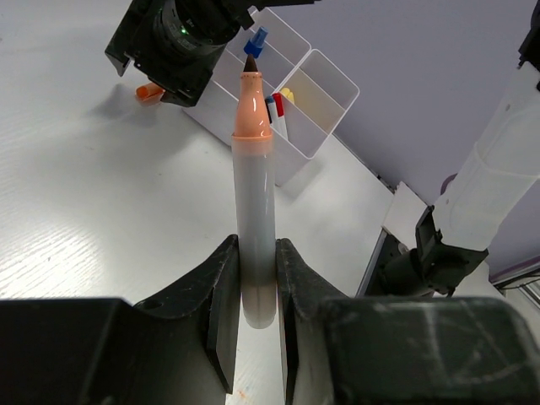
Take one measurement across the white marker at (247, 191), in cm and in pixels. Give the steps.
Actual span ~ 1.4 cm
Edges: (234, 192), (273, 191)
Span in pixels = sqrt((273 - 234)**2 + (192 - 191)**2) = 39 px
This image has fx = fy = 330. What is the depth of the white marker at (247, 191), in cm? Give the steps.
Distance = focal length * actual span / span in pixels = 330 * 1.4 / 39 = 11.8 cm
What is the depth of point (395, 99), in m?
0.641
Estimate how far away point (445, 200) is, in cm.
37.8
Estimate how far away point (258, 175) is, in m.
0.112
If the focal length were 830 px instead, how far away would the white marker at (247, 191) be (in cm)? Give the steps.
Distance = focal length * actual span / span in pixels = 830 * 1.4 / 39 = 29.8 cm
